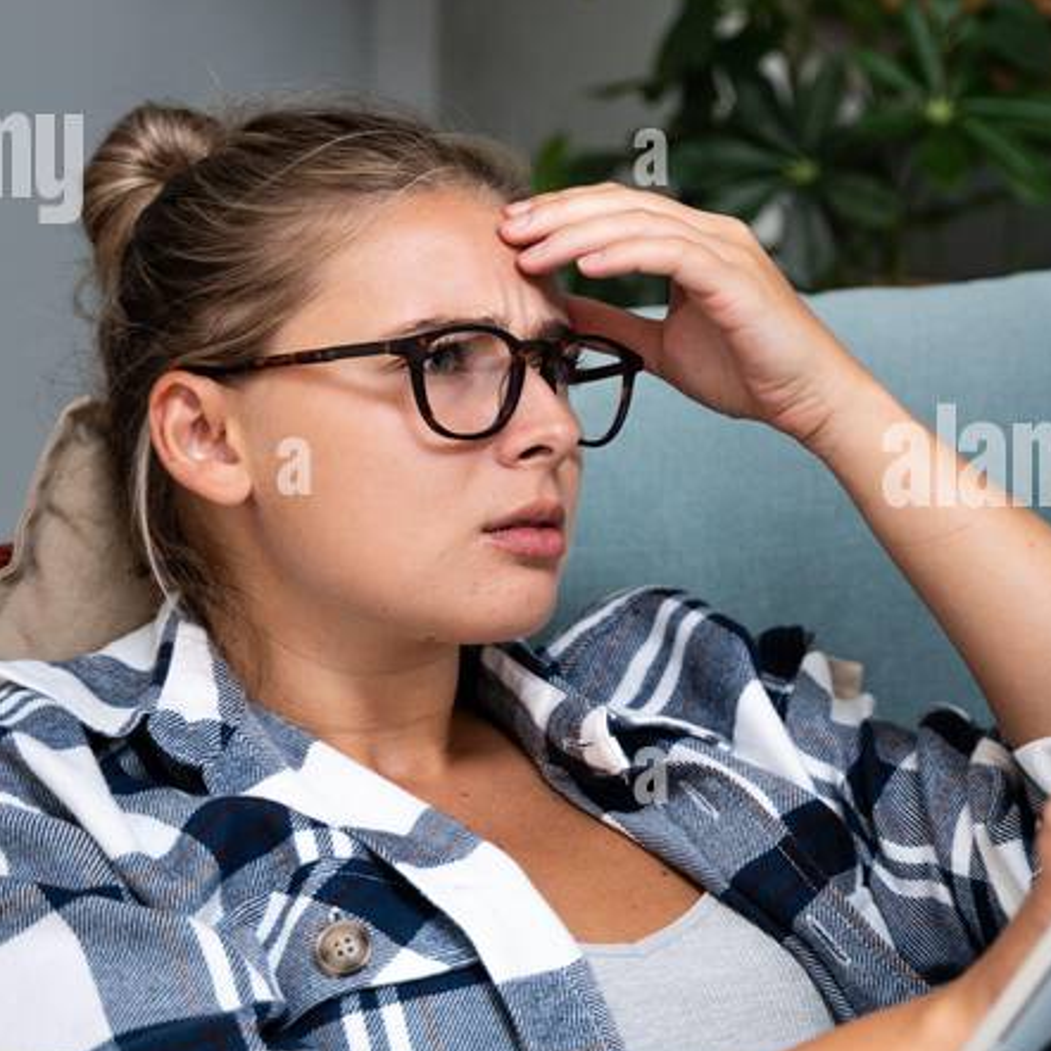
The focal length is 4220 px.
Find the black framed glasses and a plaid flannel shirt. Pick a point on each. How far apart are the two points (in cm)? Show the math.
Black framed glasses: pixel (483, 372), depth ≈ 172.6 cm
Plaid flannel shirt: pixel (374, 1045), depth ≈ 160.0 cm
Difference across the image ≈ 26.2 cm
Depth difference = 172.6 - 160.0 = 12.6 cm
Total distance = √(difference across the image² + depth difference²) = √(26.2² + 12.6²) = 29.1 cm
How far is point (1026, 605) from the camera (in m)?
1.83
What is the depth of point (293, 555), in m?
1.73
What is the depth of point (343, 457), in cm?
170.5
